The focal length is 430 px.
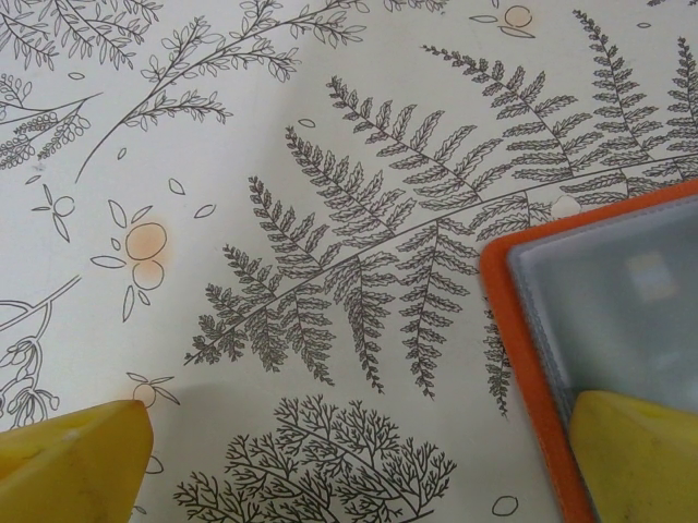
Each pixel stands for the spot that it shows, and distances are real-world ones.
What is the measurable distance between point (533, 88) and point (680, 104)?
0.123 ft

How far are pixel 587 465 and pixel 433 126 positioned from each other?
9.0 centimetres

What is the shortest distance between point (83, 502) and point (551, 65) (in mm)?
148

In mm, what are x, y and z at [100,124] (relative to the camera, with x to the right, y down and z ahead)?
(-79, -43, 132)

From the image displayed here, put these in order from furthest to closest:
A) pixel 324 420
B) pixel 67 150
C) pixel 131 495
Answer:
pixel 67 150 → pixel 324 420 → pixel 131 495

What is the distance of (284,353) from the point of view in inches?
4.43

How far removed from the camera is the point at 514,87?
11.8 centimetres

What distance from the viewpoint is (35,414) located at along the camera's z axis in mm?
118

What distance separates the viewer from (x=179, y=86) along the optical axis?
13.1 centimetres

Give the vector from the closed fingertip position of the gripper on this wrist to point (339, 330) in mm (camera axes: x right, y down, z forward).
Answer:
(-5, -16, 18)

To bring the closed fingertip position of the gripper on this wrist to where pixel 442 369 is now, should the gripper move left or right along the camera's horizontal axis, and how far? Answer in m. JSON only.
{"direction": "right", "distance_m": 0.021}

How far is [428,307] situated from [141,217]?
8.7 cm

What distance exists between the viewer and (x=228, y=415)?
0.112 metres

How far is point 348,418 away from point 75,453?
0.194 feet

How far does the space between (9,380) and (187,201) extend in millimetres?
72

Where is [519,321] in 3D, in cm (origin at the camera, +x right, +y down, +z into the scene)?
(4.1, 1.5, 10.5)

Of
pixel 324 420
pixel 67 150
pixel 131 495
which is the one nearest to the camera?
pixel 131 495

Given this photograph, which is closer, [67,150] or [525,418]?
[525,418]

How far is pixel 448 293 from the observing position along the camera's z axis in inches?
4.34

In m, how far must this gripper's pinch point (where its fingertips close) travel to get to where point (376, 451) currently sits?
0.018

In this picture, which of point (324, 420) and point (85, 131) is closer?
point (324, 420)

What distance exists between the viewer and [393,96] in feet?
0.400

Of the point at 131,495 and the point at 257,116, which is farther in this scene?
the point at 257,116

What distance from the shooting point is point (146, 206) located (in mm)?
125

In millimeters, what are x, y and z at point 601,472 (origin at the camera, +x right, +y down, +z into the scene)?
(50, 42, 84)

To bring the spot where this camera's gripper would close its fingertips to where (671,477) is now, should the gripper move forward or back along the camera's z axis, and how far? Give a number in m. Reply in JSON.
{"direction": "back", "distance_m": 0.028}

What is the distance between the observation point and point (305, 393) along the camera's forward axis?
0.361 feet
